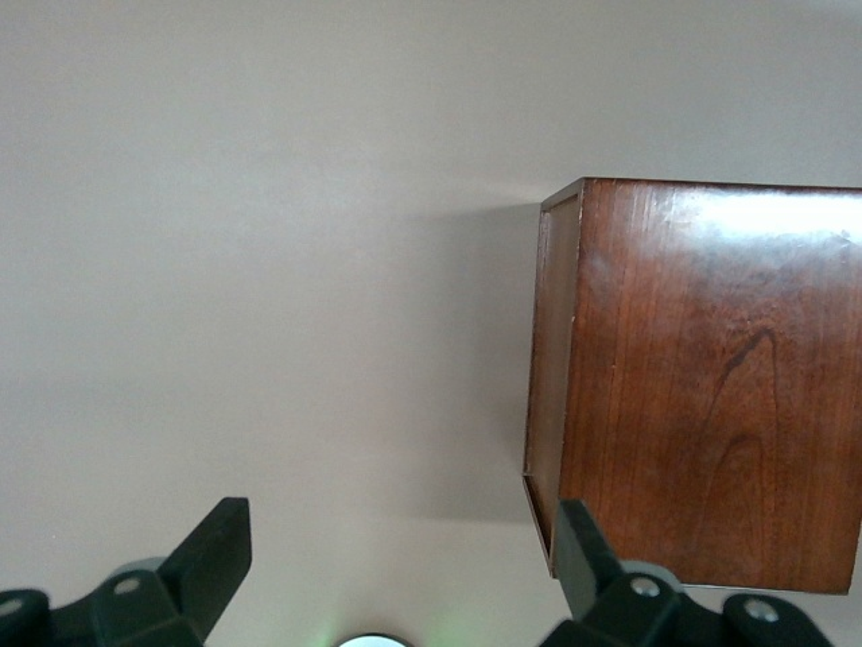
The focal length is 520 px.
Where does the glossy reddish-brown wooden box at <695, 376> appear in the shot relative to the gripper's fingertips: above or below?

above

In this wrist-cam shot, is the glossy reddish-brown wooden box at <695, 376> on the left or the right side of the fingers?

right

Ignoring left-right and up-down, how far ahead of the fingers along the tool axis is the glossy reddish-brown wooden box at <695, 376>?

0.265 meters

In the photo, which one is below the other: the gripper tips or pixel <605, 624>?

pixel <605, 624>

